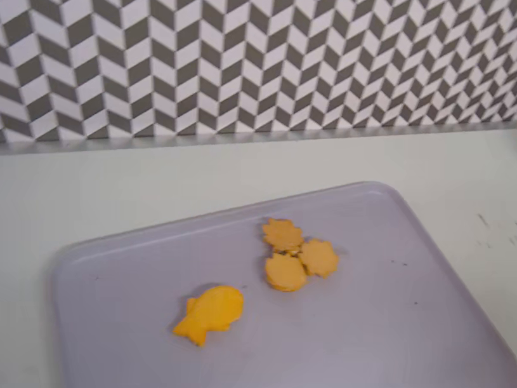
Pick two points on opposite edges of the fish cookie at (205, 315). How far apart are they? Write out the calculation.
Physical size ≈ 6.5 cm
Edges: (177, 335), (240, 292)
Size in the image = √((240 − 177)² + (335 − 292)²) = 76 px
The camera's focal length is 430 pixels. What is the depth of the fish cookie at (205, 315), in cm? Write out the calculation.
Depth = focal length × physical size / size in the image = 430 × 6.5 / 76 = 36.8 cm
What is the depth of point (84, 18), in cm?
42.1
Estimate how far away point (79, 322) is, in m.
0.35
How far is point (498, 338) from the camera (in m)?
0.44
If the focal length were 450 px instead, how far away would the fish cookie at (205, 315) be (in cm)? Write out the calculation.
Depth = focal length × physical size / size in the image = 450 × 6.5 / 76 = 38.5 cm
